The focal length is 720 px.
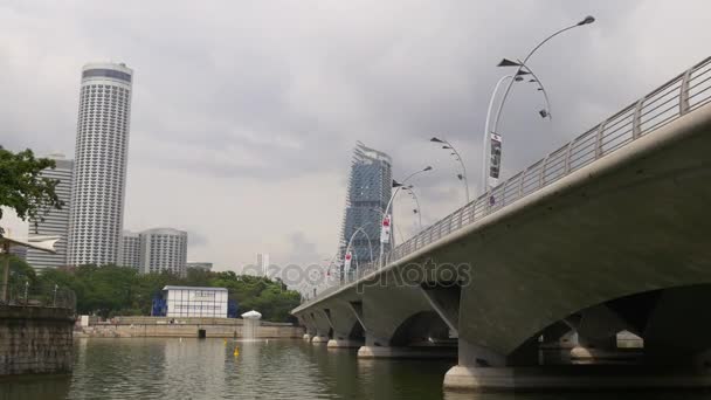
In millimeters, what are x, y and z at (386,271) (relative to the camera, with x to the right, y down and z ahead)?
(1936, 4492, 45094)

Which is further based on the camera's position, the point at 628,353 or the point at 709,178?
the point at 628,353

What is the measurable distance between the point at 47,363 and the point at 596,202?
26.5 metres

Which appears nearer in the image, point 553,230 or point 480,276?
point 553,230

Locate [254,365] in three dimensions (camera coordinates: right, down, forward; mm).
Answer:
(-7313, 11962, 52188)

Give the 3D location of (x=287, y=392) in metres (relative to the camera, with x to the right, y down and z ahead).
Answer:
(-3.15, 8.85, 33.22)

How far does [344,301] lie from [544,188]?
166 feet

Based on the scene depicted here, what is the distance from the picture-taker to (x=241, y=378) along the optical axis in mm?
40531

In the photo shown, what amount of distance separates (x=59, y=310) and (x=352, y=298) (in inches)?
1390

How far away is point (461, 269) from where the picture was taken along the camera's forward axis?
3316 centimetres

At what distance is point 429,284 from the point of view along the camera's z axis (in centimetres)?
3959

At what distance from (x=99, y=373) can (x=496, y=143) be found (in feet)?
85.8

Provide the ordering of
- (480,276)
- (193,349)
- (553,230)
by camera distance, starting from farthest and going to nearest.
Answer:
(193,349)
(480,276)
(553,230)

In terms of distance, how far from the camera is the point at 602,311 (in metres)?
39.6

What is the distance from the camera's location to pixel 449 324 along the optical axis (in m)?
38.6

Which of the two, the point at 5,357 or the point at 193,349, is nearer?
the point at 5,357

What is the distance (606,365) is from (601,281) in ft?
39.8

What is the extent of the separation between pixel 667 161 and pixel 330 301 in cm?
6444

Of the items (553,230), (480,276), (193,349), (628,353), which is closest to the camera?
(553,230)

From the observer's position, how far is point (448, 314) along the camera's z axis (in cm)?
3897

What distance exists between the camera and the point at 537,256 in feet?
85.0

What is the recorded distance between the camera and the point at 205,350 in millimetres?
76188

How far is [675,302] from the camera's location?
106 ft
